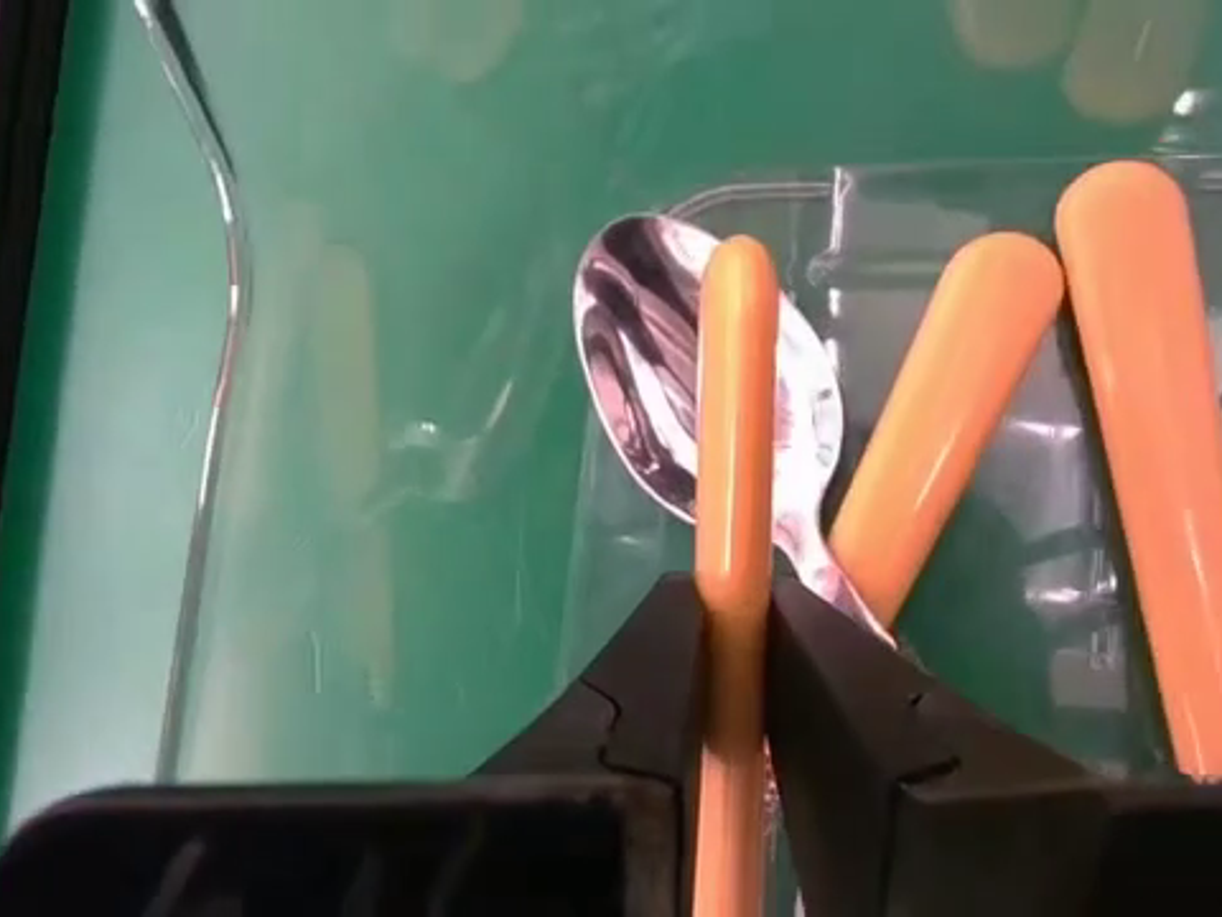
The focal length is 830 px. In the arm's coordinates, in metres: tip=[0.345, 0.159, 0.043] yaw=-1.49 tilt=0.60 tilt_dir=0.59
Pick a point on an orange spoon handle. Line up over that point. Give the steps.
Orange spoon handle: at (1121, 212)
Spot straight below the gripper: (791, 609)
Offset right in the image ~ 0.057 m
Offset up in the image ~ 0.061 m
Image right, in the arm's axes = (cos(yaw), sin(yaw)) = (cos(-1.49), sin(-1.49)) = (0.081, -0.997)
Image up, in the arm's axes = (-sin(yaw), cos(yaw)) = (0.997, 0.081)
Move = offset right * image right + offset up * image up = 0.057 * (0.081, -0.997) + 0.061 * (0.997, 0.081) = (0.065, -0.052) m
New position = tip + move = (0.345, 0.159) + (0.065, -0.052) = (0.410, 0.107) m
Distance to move = sqrt(0.065**2 + (-0.052)**2) = 0.083 m
Lined up already (within 0.02 m)? 0.083 >= 0.02, so no
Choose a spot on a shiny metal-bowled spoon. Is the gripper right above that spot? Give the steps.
Shiny metal-bowled spoon: at (645, 255)
Spot straight below the gripper: (791, 609)
Offset right in the image ~ -0.019 m
Offset up in the image ~ 0.061 m
Image right, in the arm's axes = (cos(yaw), sin(yaw)) = (cos(-1.49), sin(-1.49)) = (0.081, -0.997)
Image up, in the arm's axes = (-sin(yaw), cos(yaw)) = (0.997, 0.081)
Move = offset right * image right + offset up * image up = -0.019 * (0.081, -0.997) + 0.061 * (0.997, 0.081) = (0.059, 0.024) m
New position = tip + move = (0.345, 0.159) + (0.059, 0.024) = (0.404, 0.183) m
Distance to move = sqrt(0.059**2 + 0.024**2) = 0.064 m
Lined up (within 0.02 m)? 0.064 >= 0.02, so no
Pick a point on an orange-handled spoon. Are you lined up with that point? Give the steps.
Orange-handled spoon: at (737, 289)
Spot straight below the gripper: (791, 609)
Offset right in the image ~ 0.007 m, ignoring height (the point only appears left of the landing spot because of the viewpoint)
Offset up in the image ~ 0.036 m
Image right, in the arm's axes = (cos(yaw), sin(yaw)) = (cos(-1.49), sin(-1.49)) = (0.081, -0.997)
Image up, in the arm's axes = (-sin(yaw), cos(yaw)) = (0.997, 0.081)
Move = offset right * image right + offset up * image up = 0.007 * (0.081, -0.997) + 0.036 * (0.997, 0.081) = (0.036, -0.004) m
New position = tip + move = (0.345, 0.159) + (0.036, -0.004) = (0.381, 0.155) m
Distance to move = sqrt(0.036**2 + (-0.004)**2) = 0.036 m
Lined up (within 0.02 m)? 0.036 >= 0.02, so no
